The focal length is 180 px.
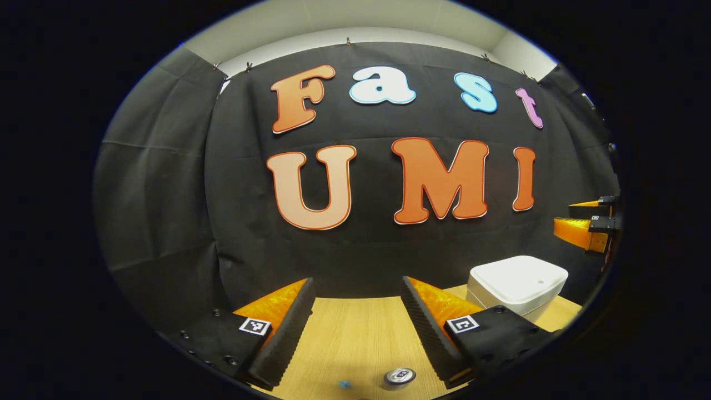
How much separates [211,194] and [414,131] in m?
0.76

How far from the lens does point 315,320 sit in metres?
0.48

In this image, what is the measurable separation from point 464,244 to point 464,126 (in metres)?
0.51

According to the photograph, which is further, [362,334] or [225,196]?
[225,196]

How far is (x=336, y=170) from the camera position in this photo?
0.56 m

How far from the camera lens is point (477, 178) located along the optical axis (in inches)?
20.62

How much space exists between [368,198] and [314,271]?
1.201 feet

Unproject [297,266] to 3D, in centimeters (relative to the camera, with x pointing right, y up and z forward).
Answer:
(-21.9, -26.9, 60.8)

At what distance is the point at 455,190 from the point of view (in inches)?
21.35

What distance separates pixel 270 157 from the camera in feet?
1.87

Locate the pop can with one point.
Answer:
[399, 378]

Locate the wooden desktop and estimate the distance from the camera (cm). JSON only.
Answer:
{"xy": [350, 333], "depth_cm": 41.1}

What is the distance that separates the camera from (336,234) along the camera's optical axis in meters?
0.59

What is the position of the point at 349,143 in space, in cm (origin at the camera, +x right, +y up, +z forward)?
(-1.9, 22.6, 55.6)

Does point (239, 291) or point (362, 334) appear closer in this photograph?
point (362, 334)

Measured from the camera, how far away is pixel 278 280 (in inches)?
23.70

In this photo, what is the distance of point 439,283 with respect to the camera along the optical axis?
59.2cm

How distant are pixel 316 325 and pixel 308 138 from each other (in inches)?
28.63
